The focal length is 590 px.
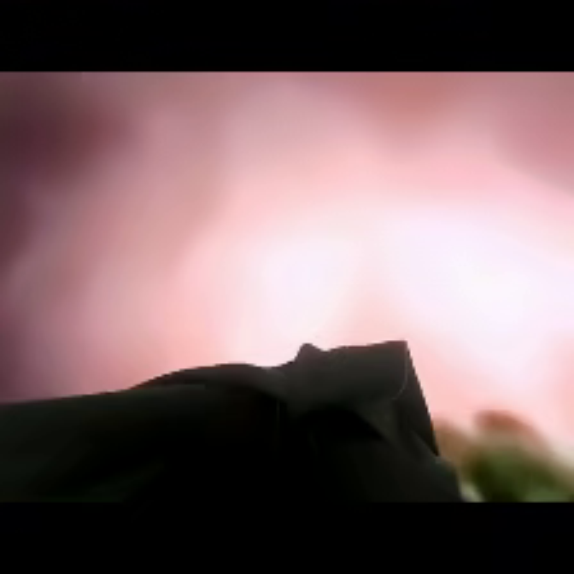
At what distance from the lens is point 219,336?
41.2 centimetres

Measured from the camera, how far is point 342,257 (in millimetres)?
402

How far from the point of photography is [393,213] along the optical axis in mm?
398

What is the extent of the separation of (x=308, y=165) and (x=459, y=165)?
0.101m

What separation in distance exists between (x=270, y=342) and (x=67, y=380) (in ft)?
0.498

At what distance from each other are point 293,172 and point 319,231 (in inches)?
1.82

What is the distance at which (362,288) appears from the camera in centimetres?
39.6

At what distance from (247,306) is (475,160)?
0.181 m

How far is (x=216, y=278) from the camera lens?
0.418 meters

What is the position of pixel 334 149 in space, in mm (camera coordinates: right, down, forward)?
(59, -118, 409)

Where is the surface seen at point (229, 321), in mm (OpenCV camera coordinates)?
(-14, 2, 412)

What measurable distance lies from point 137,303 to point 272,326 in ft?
0.333

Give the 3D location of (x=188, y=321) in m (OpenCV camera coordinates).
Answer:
(-0.044, 0.002, 0.418)

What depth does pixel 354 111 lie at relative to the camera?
16.09 inches

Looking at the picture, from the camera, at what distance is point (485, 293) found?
1.239 feet

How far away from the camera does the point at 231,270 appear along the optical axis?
41.6cm

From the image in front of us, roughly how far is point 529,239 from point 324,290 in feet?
0.439

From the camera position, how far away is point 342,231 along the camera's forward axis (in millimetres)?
404
